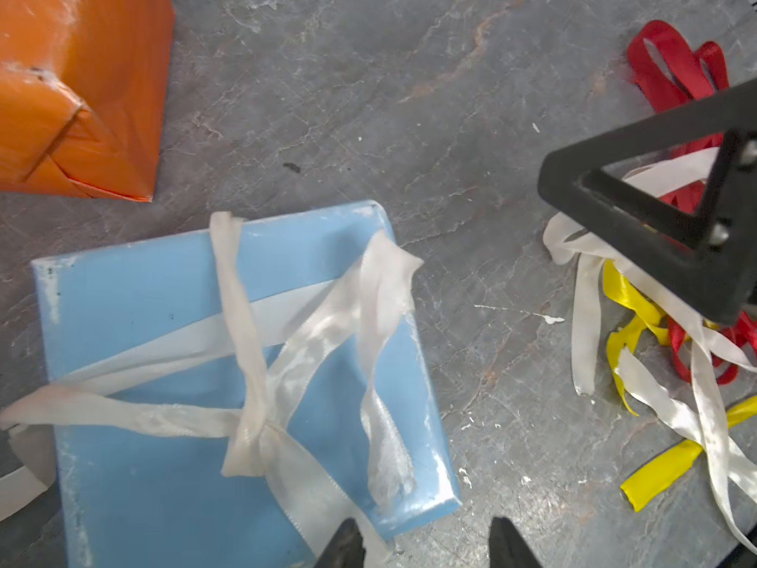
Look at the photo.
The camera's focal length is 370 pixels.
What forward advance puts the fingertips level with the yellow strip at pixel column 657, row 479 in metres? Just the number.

0.114

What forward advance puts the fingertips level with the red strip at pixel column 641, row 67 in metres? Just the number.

0.329

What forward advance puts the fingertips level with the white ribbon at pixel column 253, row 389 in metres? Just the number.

0.042

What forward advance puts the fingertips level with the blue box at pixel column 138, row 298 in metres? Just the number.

0.061

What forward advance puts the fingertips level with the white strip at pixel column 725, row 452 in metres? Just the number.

0.124

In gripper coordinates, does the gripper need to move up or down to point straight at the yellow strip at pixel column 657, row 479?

down

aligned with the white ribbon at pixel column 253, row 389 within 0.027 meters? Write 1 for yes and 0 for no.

0

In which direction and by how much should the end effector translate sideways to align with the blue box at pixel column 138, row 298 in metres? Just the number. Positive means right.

-0.104

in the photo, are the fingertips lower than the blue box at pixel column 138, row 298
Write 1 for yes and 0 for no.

1

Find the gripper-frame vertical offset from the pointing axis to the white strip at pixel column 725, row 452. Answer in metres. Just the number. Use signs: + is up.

-0.099

